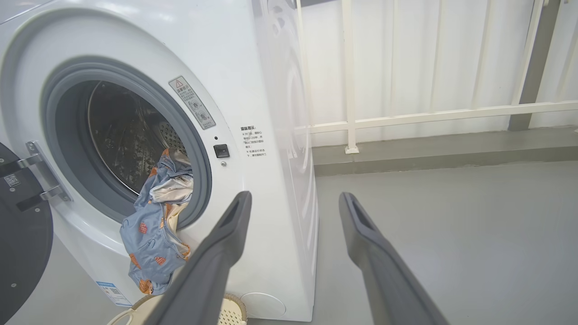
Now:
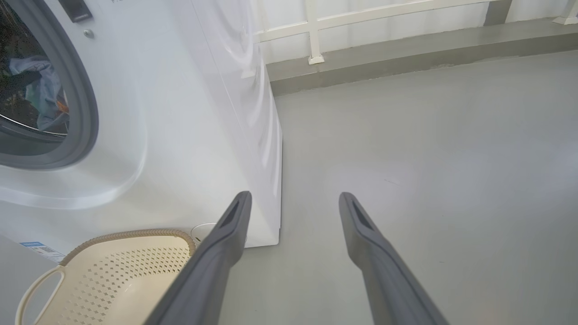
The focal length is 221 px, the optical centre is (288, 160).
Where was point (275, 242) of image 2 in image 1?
[309, 318]
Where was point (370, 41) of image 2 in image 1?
[401, 138]
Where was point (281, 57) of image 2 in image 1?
[322, 144]
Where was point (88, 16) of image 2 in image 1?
[227, 156]
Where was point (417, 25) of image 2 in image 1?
[443, 128]
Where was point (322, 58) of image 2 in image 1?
[357, 150]
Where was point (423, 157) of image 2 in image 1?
[449, 255]
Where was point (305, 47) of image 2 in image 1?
[342, 138]
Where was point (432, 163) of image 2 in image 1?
[458, 262]
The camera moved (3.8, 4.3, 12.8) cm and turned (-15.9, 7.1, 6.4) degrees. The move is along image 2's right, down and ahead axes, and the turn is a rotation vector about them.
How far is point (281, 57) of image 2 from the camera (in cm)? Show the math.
Same point in image 1: (322, 144)
Lens distortion: small
With the camera's turn undone = (322, 144) rotated by (15.9, -7.1, -6.4) degrees = (290, 78)
Parallax in y = 78 − 57 = 21 px
Pixels from centre = 78 − 160 = -82 px
Depth = (focal length × move down − pixels from centre × move ahead) ÷ parallax = (221 × 4.3 − (-82) × 12.8) ÷ 21 = (950.3 − (-1049.6)) ÷ 21 = 1999.9 ÷ 21 = 95.2 cm
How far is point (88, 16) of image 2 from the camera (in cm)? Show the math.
Same point in image 1: (227, 156)
Lens distortion: too large to triangulate
Depth by eye ≈ 18.3 cm
